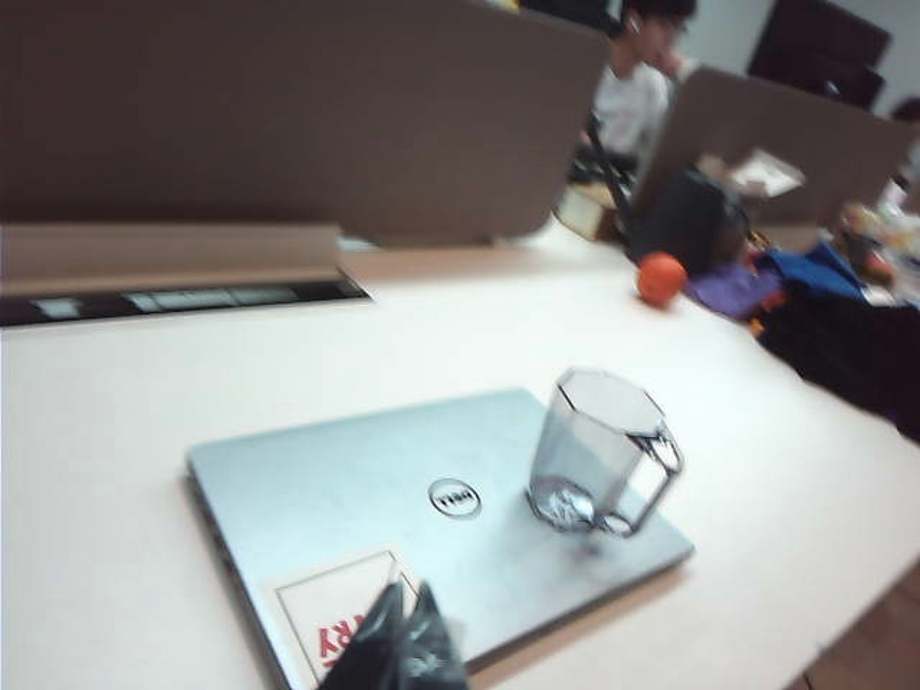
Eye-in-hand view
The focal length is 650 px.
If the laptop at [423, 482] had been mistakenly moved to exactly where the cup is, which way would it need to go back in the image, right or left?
left
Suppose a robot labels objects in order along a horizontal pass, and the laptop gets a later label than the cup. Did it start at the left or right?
right
